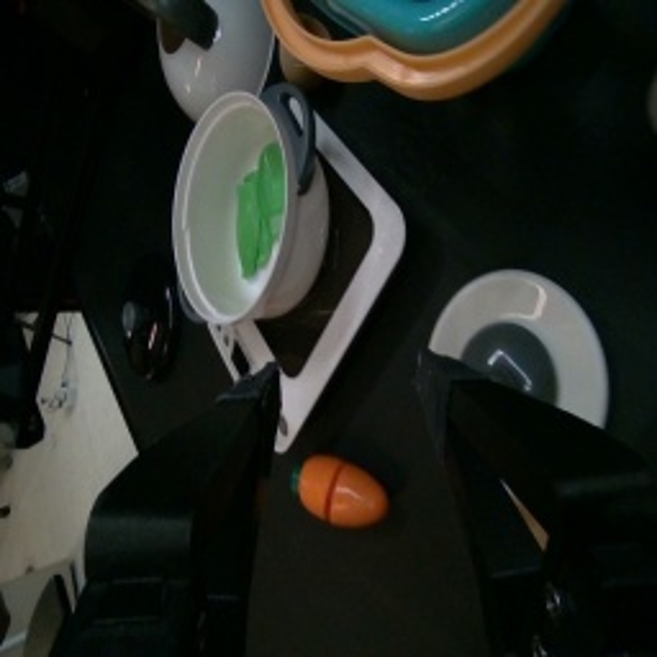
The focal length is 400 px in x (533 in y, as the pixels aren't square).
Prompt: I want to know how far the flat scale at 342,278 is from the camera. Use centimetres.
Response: 27.6 centimetres

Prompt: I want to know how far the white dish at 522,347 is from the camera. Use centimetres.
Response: 23.0 centimetres

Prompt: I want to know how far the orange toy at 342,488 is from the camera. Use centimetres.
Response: 27.5 centimetres

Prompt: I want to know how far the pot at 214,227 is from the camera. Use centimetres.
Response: 31.9 centimetres

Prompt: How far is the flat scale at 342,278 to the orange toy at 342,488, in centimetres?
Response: 10.8 centimetres

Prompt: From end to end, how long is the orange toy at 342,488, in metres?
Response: 0.067 metres

